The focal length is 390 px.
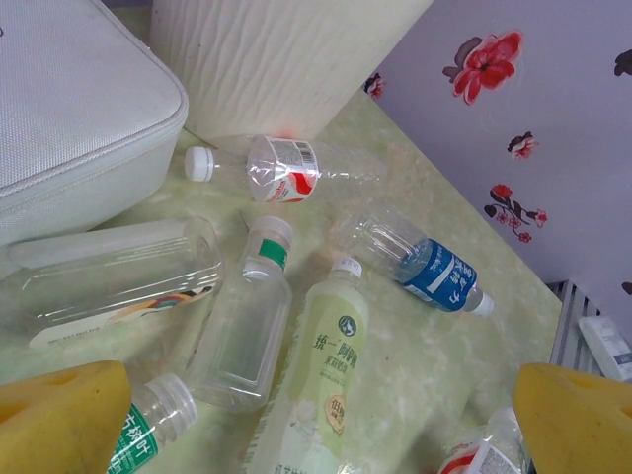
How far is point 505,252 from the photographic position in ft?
2.015

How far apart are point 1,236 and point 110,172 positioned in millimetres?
74

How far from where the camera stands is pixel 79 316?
0.247 meters

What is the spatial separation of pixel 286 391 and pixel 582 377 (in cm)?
23.0

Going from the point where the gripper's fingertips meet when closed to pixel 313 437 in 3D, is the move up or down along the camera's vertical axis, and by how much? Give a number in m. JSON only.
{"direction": "down", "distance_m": 0.105}

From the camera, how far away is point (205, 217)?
375mm

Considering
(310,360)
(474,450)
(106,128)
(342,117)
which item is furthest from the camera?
(342,117)

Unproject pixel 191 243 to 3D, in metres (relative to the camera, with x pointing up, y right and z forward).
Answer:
(-0.006, -0.107, 0.333)

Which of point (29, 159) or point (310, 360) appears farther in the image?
point (310, 360)

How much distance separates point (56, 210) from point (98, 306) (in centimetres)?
8.0

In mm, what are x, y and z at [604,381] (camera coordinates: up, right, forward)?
(-30, 59, 79)

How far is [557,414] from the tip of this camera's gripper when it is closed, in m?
0.051

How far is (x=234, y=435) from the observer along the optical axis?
0.961ft

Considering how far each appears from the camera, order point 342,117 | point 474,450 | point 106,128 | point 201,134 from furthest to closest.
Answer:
point 342,117 → point 201,134 → point 474,450 → point 106,128

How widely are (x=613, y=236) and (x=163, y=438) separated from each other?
683 mm

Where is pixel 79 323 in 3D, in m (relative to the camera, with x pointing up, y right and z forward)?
(-0.055, -0.151, 0.245)

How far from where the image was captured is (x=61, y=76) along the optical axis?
0.867ft

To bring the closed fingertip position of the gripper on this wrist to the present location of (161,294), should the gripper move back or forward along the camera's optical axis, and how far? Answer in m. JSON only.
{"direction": "forward", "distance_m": 0.173}

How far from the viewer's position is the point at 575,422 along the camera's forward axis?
0.073 metres

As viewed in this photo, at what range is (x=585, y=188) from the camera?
0.594m

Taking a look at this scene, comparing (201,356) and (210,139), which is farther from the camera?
(210,139)

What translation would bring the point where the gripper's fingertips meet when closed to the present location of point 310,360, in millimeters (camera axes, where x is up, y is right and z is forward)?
(-65, -5, 200)

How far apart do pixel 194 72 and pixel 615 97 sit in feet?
1.803

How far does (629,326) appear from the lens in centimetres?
65.4

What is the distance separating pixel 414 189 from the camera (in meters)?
0.575

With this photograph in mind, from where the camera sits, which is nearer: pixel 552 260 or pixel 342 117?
pixel 342 117

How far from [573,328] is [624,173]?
245 mm
